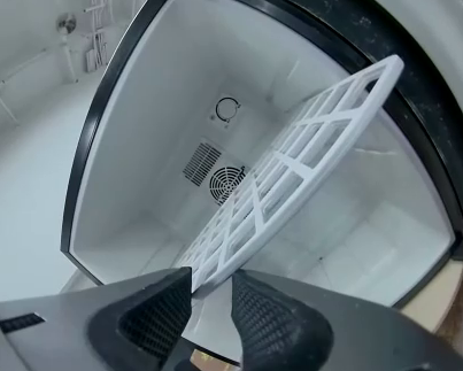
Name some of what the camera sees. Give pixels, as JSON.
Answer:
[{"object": "shelf", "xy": [294, 162]}]

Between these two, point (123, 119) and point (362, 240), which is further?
point (362, 240)

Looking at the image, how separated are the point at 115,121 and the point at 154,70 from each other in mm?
64

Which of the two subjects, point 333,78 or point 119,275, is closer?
point 333,78

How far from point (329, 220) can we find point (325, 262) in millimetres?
88

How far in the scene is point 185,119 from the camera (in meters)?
0.293

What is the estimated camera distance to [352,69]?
95 millimetres

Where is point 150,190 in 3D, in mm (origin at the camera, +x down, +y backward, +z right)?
(11, -357, -180)

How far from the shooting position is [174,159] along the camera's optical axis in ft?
1.171

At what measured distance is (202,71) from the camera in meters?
0.224

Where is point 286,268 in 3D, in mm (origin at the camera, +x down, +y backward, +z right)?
(199, -392, 135)

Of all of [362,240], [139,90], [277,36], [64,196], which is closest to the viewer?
[277,36]

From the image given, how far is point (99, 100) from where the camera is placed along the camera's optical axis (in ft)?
0.421

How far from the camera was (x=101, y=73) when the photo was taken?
1470 mm

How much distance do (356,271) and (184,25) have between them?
41.1 centimetres

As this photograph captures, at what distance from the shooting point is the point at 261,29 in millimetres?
109

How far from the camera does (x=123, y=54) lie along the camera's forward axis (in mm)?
115

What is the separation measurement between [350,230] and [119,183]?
1.393ft
